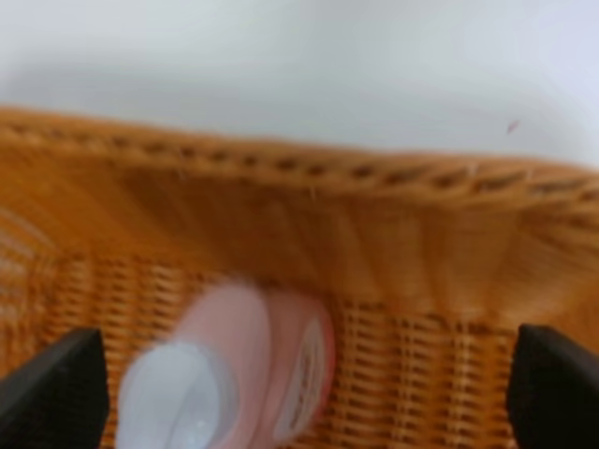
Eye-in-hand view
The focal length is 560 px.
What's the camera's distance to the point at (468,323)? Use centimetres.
24.9cm
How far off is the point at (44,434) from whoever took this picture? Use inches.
3.6in
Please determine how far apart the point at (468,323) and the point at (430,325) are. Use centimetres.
1.6cm
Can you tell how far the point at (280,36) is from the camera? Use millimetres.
294mm
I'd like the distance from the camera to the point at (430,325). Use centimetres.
25.3cm
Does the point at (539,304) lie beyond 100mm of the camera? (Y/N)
Y
